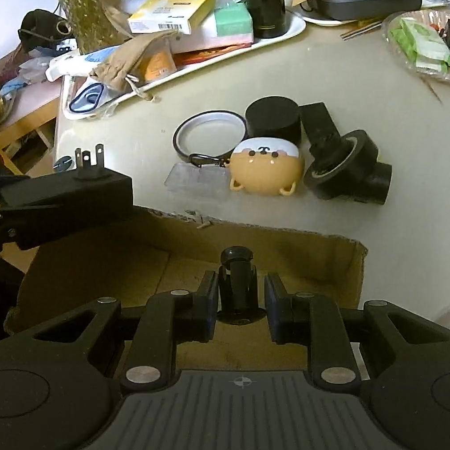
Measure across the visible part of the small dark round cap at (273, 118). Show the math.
True size ≈ 5.9 cm
Edges: (245, 113), (300, 123)
Size in the image = sqrt((300 - 245)^2 + (123 - 113)^2) = 56 px
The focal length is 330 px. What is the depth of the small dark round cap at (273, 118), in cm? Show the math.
Depth = focal length * true size / size in the image = 330 * 5.9 / 56 = 34.8 cm
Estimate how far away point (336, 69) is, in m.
0.439
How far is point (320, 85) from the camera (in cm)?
42.1
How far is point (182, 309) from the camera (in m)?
0.092
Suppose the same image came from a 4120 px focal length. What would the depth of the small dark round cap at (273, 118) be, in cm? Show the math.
Depth = focal length * true size / size in the image = 4120 * 5.9 / 56 = 434.1 cm
